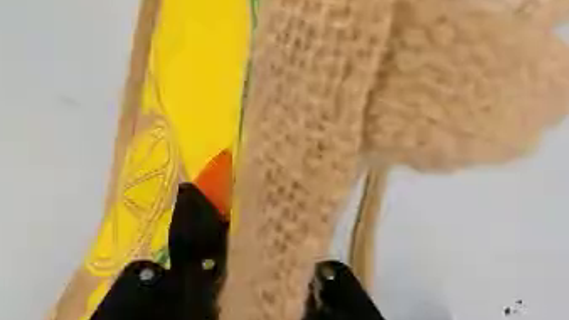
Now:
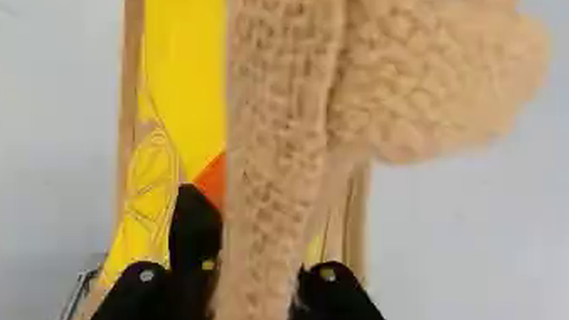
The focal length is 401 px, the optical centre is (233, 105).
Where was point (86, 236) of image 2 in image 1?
out of view
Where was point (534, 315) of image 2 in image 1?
out of view
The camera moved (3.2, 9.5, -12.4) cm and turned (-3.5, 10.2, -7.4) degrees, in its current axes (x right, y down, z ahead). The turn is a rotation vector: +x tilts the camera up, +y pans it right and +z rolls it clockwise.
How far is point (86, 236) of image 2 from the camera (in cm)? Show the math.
Same point in image 1: out of view, so can't triangulate
Estimated depth ≈ 93.3 cm
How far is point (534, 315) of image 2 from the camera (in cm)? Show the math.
Same point in image 1: out of view, so can't triangulate
Estimated depth ≈ 107.9 cm
